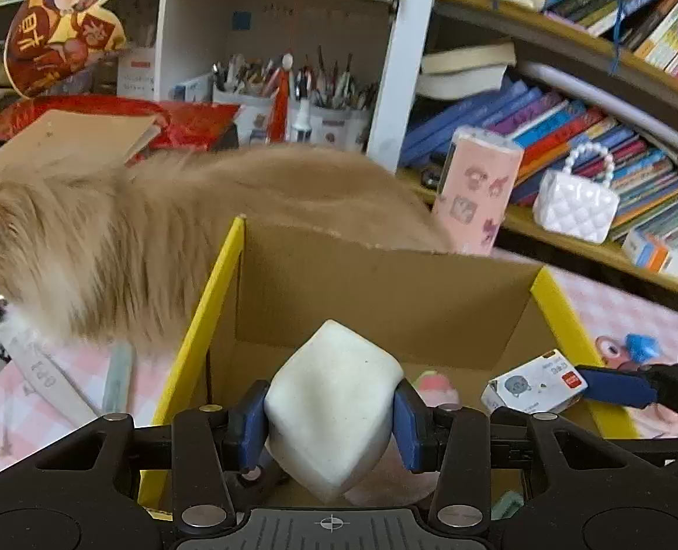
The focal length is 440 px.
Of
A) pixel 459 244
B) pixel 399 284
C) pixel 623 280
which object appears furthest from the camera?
pixel 623 280

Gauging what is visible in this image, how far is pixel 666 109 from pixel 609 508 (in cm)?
73.2

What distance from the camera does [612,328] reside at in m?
0.472

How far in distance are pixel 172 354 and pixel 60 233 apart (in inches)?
5.16

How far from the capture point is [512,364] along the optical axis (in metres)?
0.339

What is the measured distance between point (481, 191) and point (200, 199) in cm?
28.9

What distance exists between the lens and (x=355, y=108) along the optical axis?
719 mm

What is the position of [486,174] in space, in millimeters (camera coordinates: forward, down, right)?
(437, -107, 157)

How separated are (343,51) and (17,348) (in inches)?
28.96

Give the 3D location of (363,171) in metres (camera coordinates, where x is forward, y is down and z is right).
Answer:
(0.435, -0.105, 0.025)

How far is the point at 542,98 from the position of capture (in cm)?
55.0

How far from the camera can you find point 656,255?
0.543 meters

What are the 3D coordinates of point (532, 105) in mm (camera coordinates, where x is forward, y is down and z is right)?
(559, -247, 281)

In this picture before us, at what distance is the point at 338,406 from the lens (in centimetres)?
12.6

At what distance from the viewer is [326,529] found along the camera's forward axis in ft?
0.184

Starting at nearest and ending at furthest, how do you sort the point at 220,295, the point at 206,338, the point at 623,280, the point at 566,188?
the point at 206,338 → the point at 220,295 → the point at 566,188 → the point at 623,280

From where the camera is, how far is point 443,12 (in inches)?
21.65

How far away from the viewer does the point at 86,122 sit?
553 millimetres

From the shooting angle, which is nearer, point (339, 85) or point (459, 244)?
point (459, 244)

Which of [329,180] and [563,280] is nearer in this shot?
[329,180]

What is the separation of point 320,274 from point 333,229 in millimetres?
79

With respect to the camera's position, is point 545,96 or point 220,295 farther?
point 545,96

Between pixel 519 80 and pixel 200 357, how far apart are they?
58.4 centimetres
